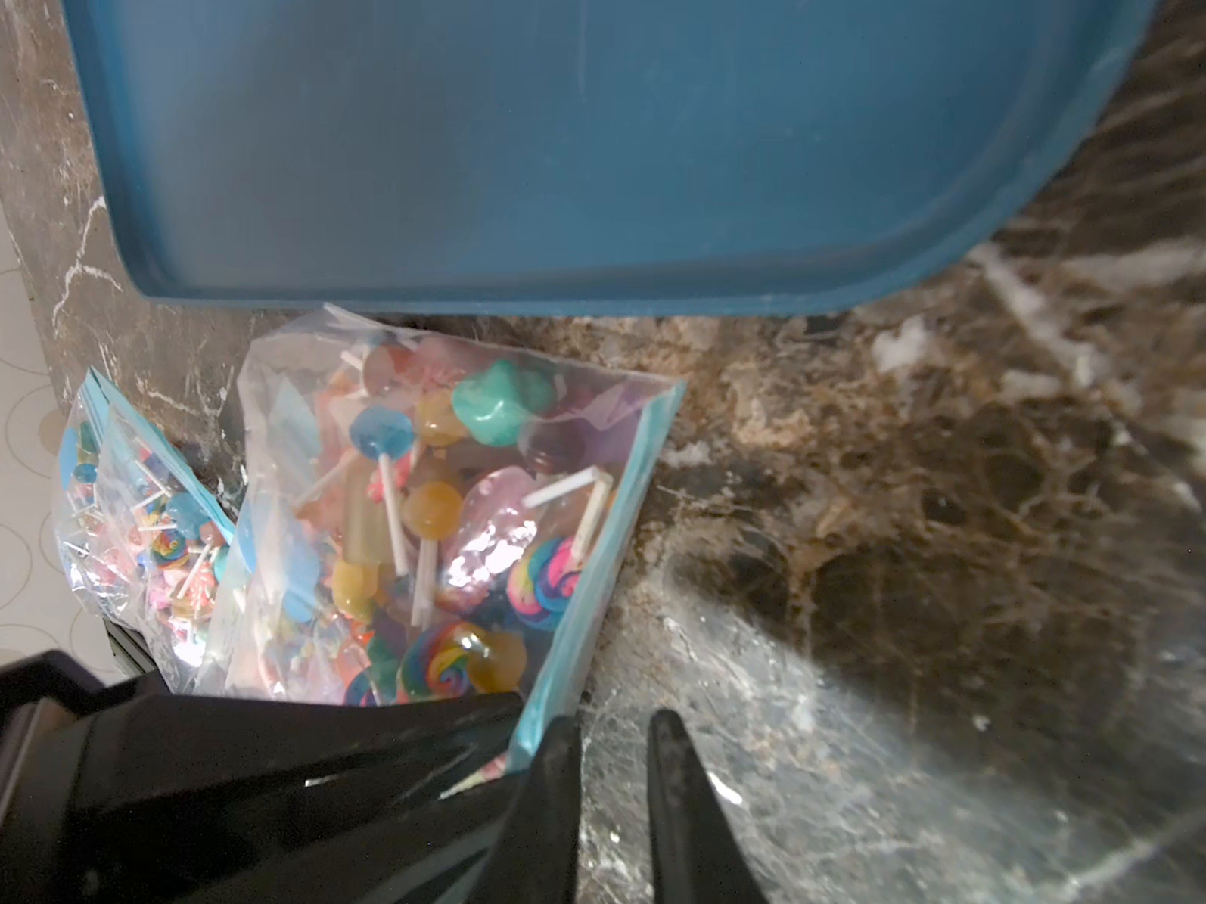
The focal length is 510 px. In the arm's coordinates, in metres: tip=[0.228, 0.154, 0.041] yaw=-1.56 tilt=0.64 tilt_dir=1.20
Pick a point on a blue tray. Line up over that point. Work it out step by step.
Blue tray: pixel (390, 156)
Where the gripper would land: (694, 648)
Error right in the picture ≈ -0.092 m
Error up in the picture ≈ 0.112 m
Picture right, in the arm's axes = (cos(yaw), sin(yaw)) = (cos(-1.56), sin(-1.56)) = (0.011, -1.000)
Picture up, in the arm's axes = (-sin(yaw), cos(yaw)) = (1.000, 0.011)
Move = error right * picture right + error up * picture up = -0.092 * (0.011, -1.000) + 0.112 * (1.000, 0.011) = (0.111, 0.093) m
New position = tip + move = (0.228, 0.154) + (0.111, 0.093) = (0.339, 0.247) m
Length of the move = sqrt(0.111^2 + 0.093^2) = 0.145 m
Lined up to begin with (within 0.02 m)? 0.145 >= 0.02, so no
